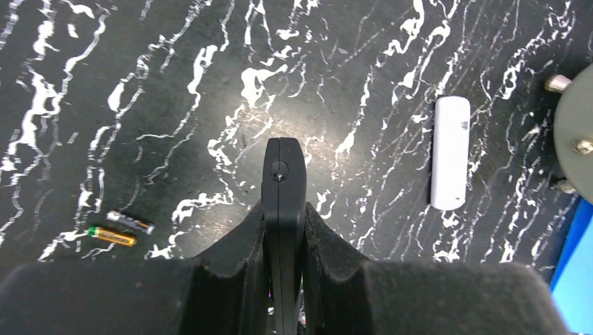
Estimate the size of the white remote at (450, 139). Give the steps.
Physical span ≈ 14.2 cm
Edges: (447, 210), (453, 96)
Span in the image = √((453 − 447)² + (210 − 96)²) = 114 px
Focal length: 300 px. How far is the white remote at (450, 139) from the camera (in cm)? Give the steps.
Distance from the camera = focal length × physical span / span in the image = 300 × 14.2 / 114 = 37.4 cm
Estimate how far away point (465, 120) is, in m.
0.370
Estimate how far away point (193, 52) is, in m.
0.293
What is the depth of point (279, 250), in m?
0.098
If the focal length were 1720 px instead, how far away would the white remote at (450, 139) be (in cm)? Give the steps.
Distance from the camera = focal length × physical span / span in the image = 1720 × 14.2 / 114 = 214.2 cm
